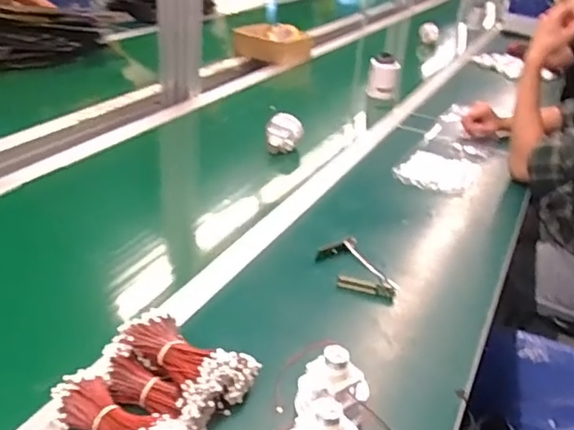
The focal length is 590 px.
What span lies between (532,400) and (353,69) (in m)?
1.905

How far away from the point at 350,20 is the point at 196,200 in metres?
1.218

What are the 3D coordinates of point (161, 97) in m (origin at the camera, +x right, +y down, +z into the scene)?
(-0.319, -0.301, 1.523)

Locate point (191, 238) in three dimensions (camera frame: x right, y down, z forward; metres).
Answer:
(-0.283, 0.069, 1.753)

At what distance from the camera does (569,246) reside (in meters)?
1.335

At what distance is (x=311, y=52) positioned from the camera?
199.2 centimetres

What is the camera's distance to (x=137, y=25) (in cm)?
197.4

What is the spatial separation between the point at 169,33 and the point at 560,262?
1.063 meters

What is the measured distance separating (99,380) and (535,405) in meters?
0.840

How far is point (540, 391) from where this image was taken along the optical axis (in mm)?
1065

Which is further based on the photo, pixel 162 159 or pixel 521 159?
pixel 162 159

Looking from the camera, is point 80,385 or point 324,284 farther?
point 324,284

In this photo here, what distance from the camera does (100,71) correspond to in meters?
1.881

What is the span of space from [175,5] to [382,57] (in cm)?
60.7

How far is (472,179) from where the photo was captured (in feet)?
4.254

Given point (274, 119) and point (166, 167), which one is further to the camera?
point (166, 167)

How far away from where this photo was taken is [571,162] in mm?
1148

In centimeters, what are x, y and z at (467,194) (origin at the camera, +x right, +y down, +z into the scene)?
(37.9, -4.3, 121.9)

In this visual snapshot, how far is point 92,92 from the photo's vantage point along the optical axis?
187.0cm

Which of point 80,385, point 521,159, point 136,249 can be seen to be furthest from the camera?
point 136,249

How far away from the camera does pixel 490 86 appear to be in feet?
7.173

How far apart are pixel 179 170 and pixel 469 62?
1239mm

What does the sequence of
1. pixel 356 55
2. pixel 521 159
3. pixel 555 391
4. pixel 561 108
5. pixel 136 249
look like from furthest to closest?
pixel 356 55 → pixel 136 249 → pixel 561 108 → pixel 521 159 → pixel 555 391
